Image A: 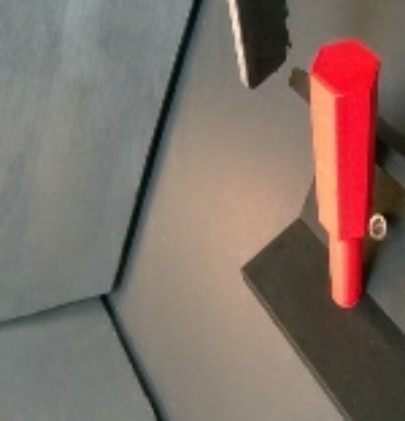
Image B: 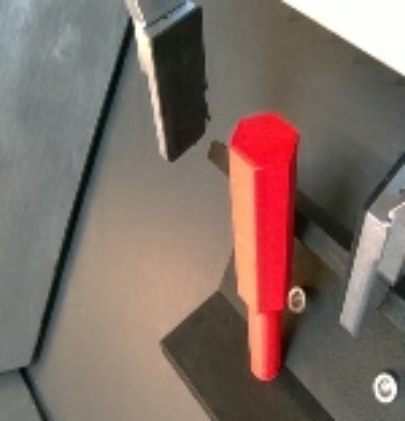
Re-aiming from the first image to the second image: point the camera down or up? up
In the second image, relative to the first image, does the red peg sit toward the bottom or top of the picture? bottom
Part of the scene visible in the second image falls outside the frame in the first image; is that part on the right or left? right
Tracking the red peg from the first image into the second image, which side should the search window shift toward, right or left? left
